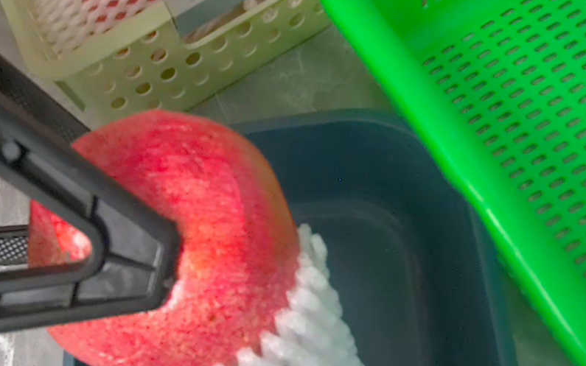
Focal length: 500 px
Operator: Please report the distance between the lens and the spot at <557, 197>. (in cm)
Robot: 25
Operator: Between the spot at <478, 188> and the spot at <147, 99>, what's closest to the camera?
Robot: spot at <478, 188>
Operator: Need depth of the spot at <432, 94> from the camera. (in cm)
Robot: 18
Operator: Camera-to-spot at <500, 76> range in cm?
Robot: 28
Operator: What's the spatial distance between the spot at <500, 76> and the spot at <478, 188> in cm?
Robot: 14
